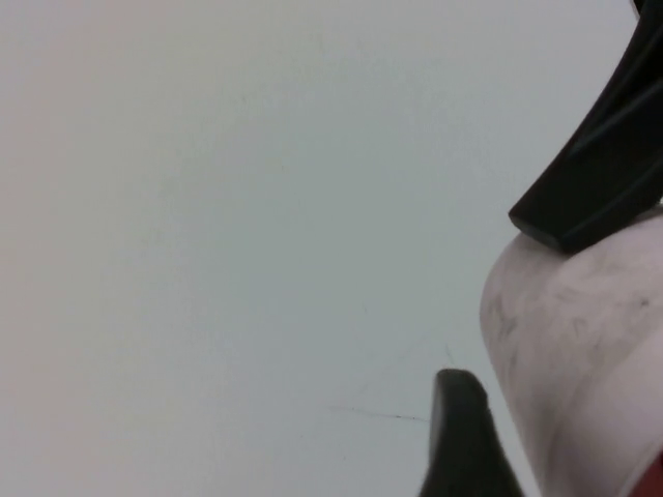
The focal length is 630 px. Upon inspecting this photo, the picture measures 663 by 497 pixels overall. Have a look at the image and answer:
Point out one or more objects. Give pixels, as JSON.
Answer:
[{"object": "cup wall", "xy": [580, 342]}]

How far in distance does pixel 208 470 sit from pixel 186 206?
0.567 feet

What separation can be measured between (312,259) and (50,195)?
176 millimetres

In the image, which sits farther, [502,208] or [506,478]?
[502,208]

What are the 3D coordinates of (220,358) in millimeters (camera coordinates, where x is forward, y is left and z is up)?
(414, 75, -69)

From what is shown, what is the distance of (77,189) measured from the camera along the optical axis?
1.366ft

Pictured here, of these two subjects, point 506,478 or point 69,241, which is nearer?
point 506,478

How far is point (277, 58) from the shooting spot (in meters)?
0.45

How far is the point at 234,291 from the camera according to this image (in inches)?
16.58

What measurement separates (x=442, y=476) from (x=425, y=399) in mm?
358

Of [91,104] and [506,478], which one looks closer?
[506,478]

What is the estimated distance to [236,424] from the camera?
410mm

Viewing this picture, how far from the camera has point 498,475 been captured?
0.08 metres

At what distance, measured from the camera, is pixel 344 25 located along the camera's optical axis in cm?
45.9

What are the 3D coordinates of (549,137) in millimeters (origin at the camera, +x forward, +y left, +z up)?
(465, -158, 86)

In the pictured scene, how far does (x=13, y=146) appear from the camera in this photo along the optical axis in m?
0.41

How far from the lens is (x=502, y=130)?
463 millimetres

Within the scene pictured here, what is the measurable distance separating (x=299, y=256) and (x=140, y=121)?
0.463 ft
